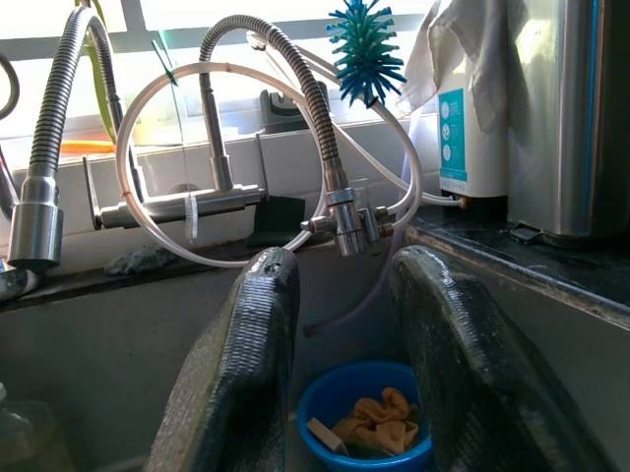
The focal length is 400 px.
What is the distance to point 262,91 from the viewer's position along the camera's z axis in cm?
51.0

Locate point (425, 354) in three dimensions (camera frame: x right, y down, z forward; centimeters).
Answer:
(2.2, 2.4, 7.9)

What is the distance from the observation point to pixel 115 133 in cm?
40.9

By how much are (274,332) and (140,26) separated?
1.611ft

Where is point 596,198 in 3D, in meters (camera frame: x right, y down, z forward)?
(0.231, -0.030, 0.323)

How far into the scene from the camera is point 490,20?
0.38 m

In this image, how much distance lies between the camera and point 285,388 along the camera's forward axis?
6.8 centimetres

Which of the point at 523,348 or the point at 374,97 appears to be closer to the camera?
the point at 523,348

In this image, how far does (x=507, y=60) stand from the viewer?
1.232 ft

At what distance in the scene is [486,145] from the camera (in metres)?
0.41

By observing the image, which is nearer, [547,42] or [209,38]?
[547,42]

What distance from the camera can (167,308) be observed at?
43.0 cm

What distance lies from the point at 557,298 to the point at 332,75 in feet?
0.82

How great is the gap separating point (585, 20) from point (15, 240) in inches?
16.18

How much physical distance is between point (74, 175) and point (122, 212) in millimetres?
90

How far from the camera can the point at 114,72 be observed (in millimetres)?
398

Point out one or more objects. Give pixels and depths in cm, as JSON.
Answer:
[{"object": "blue bowl", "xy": [364, 437], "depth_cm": 42.8}]

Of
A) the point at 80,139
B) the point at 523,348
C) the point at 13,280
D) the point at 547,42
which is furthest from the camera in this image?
the point at 80,139
